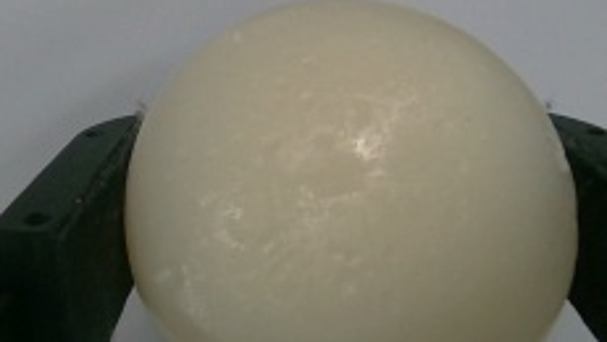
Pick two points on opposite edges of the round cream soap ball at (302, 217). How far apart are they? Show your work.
Physical size ~ 6.1 cm
Endpoints: (127, 217), (574, 217)
Size in the image = 574 - 127 = 447 px
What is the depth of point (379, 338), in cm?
6.7
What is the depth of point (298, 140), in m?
0.074
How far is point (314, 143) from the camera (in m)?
0.073
